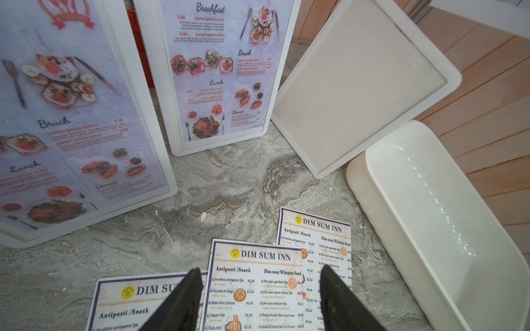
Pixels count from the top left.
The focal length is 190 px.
Ignoring left-right and up-down, how far ahead of the fingers along the approach axis is the DIM SUM INN sheet near <252, 299>? Report lengths in meters.
=> Ignoring sideways offset, the DIM SUM INN sheet near <252, 299> is ahead of the fingertips along the approach axis by 0.087 metres.
How far must the end effector travel sideways and vertically to aim directly at the DIM SUM INN sheet near <252, 299>? Report lengths in meters.
=> In its own frame, the gripper should go toward the DIM SUM INN sheet near <252, 299> by 0.010 metres left and 0.171 metres down.
